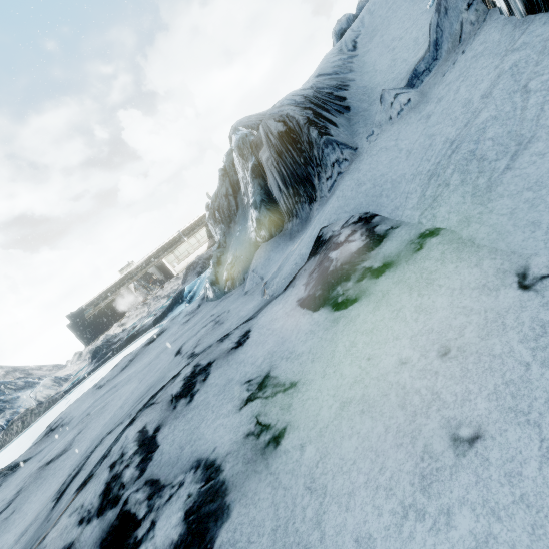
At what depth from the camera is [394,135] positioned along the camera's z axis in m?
5.61

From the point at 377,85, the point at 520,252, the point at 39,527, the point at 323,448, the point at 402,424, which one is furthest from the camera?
the point at 377,85

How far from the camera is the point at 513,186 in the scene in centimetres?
276

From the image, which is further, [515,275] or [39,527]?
[39,527]

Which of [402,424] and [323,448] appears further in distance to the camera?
[323,448]

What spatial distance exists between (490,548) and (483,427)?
0.51 metres

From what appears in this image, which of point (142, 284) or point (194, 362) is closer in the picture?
point (194, 362)

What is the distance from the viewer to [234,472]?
244cm

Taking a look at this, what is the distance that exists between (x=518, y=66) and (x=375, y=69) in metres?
5.52

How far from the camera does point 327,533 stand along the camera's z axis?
1.72 meters

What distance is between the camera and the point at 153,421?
3.80 meters

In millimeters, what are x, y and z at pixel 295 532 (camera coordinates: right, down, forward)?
(116, 1430, 1838)

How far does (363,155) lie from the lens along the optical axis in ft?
20.3

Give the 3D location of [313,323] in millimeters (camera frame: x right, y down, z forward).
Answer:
(433, 536, 3599)

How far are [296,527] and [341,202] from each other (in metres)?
5.01

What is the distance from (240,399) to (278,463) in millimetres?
959

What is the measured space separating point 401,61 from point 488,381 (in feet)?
25.5

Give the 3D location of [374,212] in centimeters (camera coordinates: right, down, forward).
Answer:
(148, -92, 469)

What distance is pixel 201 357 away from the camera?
4.75 meters

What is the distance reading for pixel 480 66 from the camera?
4214 millimetres

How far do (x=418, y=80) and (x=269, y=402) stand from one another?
628 centimetres

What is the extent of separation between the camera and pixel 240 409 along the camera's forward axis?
305 cm

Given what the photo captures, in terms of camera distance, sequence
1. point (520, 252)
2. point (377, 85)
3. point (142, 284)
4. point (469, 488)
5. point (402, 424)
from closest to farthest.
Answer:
point (469, 488) < point (402, 424) < point (520, 252) < point (377, 85) < point (142, 284)
